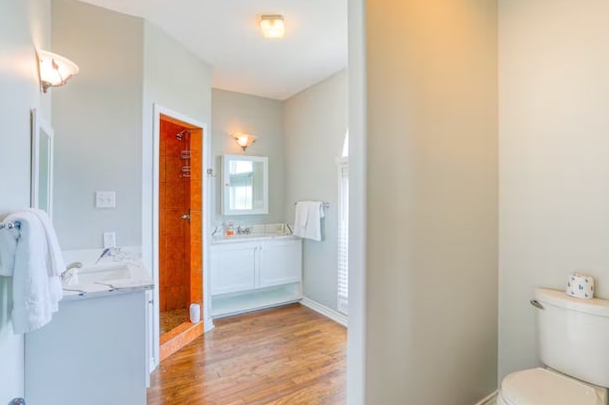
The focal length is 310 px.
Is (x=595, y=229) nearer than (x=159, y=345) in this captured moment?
Yes

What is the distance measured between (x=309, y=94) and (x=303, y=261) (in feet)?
7.08

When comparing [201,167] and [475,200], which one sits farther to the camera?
[201,167]

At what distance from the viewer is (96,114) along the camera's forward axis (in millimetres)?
2232

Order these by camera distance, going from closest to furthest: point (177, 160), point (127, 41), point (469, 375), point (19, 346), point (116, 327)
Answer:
point (19, 346) < point (116, 327) < point (469, 375) < point (127, 41) < point (177, 160)

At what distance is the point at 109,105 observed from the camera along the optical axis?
228 cm

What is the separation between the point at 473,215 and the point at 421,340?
797 mm

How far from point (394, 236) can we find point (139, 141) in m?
2.02

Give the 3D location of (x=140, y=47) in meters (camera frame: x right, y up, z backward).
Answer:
(-1.26, 1.19, -2.38)

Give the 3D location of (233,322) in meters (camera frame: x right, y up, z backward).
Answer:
(-0.79, -1.33, -3.45)

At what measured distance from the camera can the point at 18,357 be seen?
1261 mm

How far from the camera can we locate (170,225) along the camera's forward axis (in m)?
3.76

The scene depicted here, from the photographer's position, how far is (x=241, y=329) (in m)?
3.26

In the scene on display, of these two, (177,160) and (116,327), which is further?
(177,160)

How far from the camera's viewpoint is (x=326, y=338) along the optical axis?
306 cm

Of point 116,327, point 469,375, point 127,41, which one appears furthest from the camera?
point 127,41

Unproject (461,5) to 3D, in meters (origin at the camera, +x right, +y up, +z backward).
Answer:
(0.91, 1.15, -1.81)

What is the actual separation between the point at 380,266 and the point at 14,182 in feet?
5.09

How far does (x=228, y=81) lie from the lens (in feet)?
12.2

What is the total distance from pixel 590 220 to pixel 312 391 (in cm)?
198

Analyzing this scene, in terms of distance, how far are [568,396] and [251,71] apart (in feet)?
11.6

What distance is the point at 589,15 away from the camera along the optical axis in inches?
64.7

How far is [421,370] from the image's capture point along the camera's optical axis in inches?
63.0
